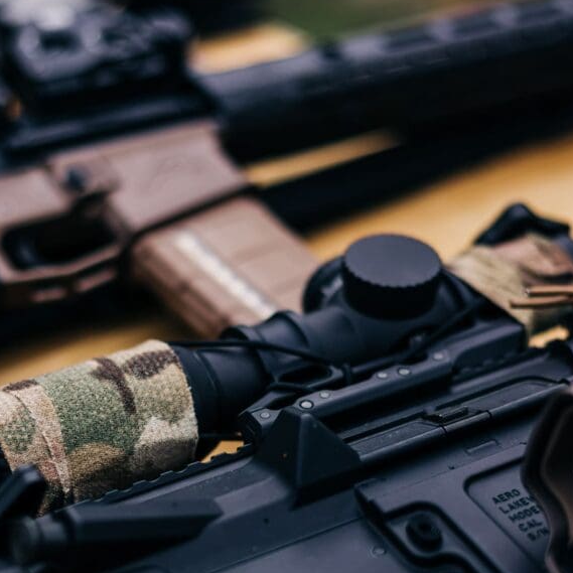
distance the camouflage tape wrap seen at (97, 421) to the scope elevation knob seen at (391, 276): 4.4 in
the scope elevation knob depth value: 22.0 in
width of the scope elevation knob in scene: 1.2 in
